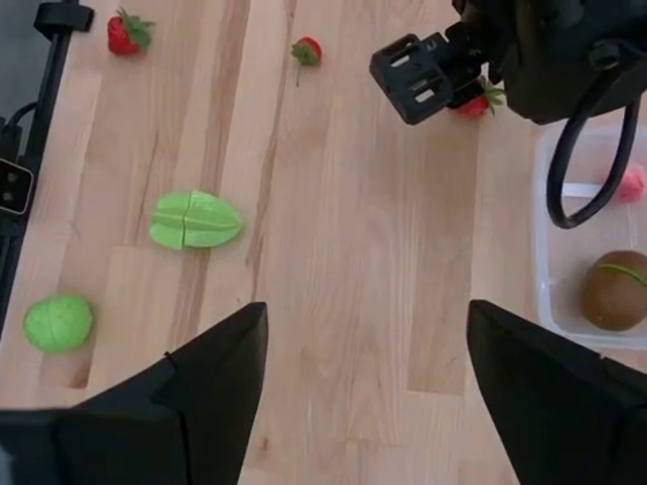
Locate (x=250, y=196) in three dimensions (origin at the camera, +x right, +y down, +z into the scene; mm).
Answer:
(-68, -43, 406)

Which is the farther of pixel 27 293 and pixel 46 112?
pixel 46 112

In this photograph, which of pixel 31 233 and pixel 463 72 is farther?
pixel 31 233

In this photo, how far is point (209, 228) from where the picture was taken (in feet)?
1.219

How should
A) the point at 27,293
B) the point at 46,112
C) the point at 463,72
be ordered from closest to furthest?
the point at 463,72, the point at 27,293, the point at 46,112

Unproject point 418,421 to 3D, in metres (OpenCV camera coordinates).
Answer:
(0.079, 0.149, 0.363)

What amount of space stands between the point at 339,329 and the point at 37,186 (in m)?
0.323

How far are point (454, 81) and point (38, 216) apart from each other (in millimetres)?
392

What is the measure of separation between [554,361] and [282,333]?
0.326m

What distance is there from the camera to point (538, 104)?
8.10 inches

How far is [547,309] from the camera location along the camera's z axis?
1.065 feet

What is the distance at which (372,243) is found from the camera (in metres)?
0.391

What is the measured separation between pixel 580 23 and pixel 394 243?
0.244 m

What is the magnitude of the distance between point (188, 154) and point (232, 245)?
10.1 centimetres

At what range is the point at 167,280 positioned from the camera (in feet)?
1.303

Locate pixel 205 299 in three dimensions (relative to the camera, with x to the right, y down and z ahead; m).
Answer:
(-0.106, 0.052, 0.392)

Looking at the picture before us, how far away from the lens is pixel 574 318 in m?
0.367

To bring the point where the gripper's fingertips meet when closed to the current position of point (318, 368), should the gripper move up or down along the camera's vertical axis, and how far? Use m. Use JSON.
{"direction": "down", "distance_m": 0.089}

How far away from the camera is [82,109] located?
1.423 ft

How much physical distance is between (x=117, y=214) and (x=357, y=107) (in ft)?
0.818

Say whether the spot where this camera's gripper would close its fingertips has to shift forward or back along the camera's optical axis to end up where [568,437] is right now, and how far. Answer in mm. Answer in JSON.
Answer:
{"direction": "back", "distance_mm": 42}

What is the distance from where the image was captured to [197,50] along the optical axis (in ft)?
1.436

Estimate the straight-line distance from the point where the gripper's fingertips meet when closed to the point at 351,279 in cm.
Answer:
27.9

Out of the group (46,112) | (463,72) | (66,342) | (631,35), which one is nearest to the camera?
(631,35)

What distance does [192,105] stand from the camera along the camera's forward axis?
16.81 inches

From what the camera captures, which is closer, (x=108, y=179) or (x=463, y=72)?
(x=463, y=72)

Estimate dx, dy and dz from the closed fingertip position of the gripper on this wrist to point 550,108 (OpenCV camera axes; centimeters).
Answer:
(9.9, -8.4, 10.0)
